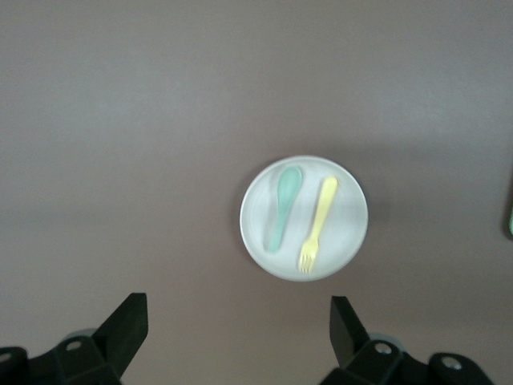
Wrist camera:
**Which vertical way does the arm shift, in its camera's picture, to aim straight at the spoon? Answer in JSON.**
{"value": "up"}

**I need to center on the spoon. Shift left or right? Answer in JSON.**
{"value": "right"}

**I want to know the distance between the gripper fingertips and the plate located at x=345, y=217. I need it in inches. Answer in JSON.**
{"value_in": 14.6}

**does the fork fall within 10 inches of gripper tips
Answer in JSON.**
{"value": false}

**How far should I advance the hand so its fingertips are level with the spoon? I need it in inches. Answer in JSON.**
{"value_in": 13.0}

